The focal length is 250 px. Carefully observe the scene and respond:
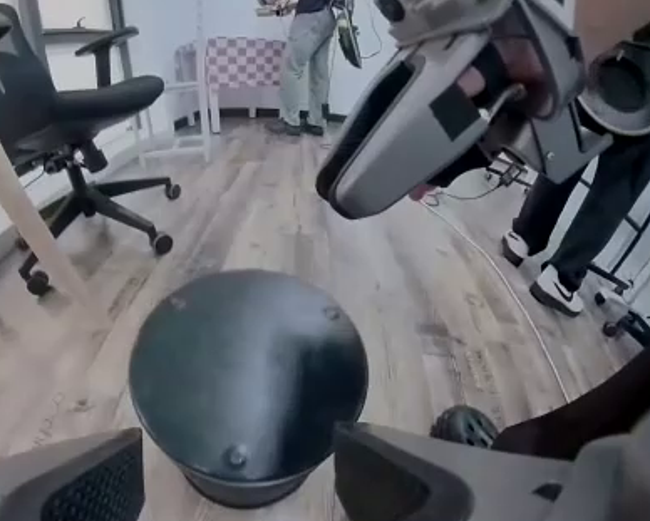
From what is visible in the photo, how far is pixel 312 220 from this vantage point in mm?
921

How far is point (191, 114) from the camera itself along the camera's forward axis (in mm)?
2177

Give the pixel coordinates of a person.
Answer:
(304, 12)

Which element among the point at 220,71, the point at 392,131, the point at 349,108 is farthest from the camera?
the point at 349,108

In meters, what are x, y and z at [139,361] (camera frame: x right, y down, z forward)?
(-0.130, 0.071, 0.138)

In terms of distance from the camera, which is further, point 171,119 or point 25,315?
point 171,119

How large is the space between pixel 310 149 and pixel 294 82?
85.0 cm

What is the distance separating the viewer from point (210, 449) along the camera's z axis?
11.2cm

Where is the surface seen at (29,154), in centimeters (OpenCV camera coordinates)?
(-70.8, -33.0, 35.5)

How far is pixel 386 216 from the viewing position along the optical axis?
105.5 cm

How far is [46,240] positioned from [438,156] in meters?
0.510

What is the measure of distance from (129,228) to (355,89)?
275.1cm

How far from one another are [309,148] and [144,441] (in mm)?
1823

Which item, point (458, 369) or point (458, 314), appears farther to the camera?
point (458, 314)

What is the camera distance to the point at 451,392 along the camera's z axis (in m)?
0.491

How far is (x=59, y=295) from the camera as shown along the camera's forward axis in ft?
1.391

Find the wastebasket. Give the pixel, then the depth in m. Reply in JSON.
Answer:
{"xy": [248, 381], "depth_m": 0.152}

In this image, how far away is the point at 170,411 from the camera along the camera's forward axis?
120mm

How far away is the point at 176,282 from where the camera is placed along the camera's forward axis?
0.557m
